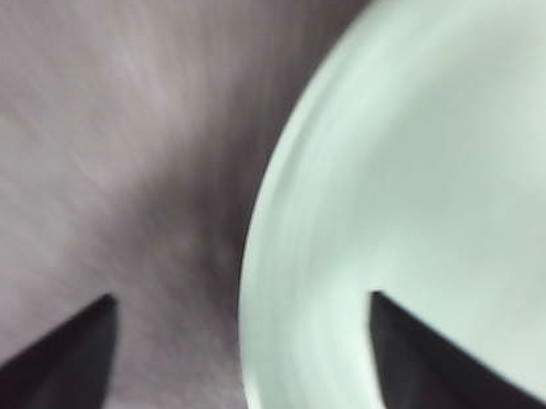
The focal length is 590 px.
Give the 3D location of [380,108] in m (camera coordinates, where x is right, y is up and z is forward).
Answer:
(0.027, 0.024, 0.151)

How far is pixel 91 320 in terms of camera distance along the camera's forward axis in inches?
4.36

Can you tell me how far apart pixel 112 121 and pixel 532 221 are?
0.118m

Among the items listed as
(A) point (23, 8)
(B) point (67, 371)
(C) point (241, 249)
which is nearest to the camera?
(B) point (67, 371)

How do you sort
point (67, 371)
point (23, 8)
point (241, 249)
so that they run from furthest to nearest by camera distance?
point (241, 249) → point (23, 8) → point (67, 371)

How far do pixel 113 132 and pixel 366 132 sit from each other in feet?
0.212

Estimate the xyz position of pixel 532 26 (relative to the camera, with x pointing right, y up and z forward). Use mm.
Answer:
(66, 46, 154)

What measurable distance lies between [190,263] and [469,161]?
0.080m

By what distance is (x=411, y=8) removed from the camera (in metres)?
0.137

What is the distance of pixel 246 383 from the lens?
0.147 m

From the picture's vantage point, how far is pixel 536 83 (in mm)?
161

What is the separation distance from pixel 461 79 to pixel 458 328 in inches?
2.72

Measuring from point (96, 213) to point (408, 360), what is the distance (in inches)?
3.47

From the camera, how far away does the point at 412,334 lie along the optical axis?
0.353ft

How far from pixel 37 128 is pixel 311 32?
74 mm

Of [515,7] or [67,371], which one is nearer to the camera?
[67,371]

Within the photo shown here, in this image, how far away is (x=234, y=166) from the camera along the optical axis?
157mm

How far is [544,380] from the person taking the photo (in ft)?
0.594

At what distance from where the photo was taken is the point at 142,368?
6.49 inches

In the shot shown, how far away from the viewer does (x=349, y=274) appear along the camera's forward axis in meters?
0.162

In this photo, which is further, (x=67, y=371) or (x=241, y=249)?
(x=241, y=249)

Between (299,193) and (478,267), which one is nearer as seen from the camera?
(299,193)

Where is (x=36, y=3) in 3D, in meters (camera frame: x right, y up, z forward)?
(-0.057, 0.049, 0.139)
